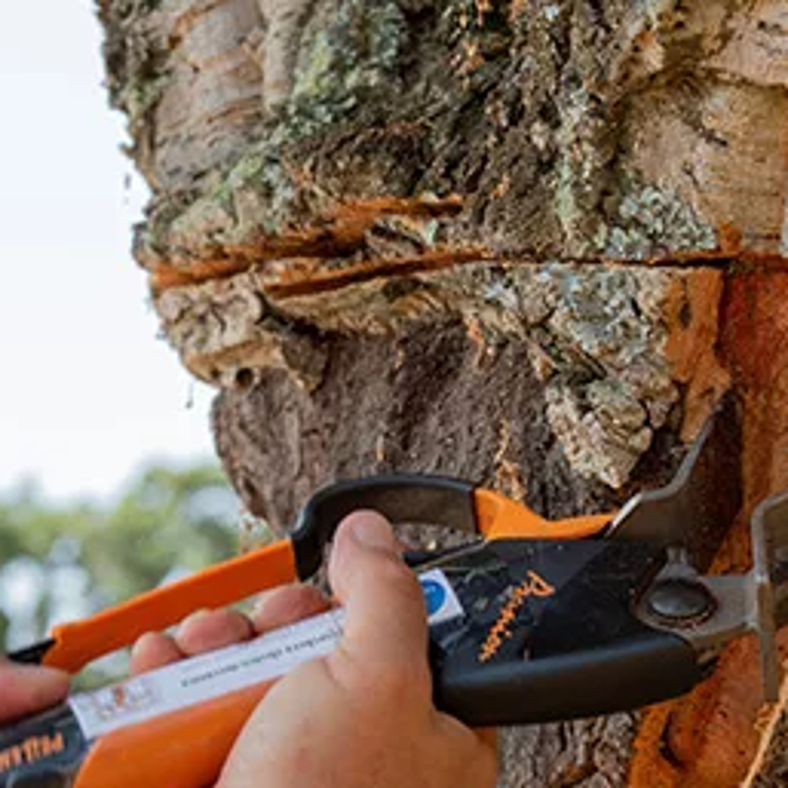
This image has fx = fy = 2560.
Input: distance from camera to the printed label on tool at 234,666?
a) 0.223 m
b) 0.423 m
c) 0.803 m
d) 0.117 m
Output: c
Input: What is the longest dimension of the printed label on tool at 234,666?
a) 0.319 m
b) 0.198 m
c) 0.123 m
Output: c
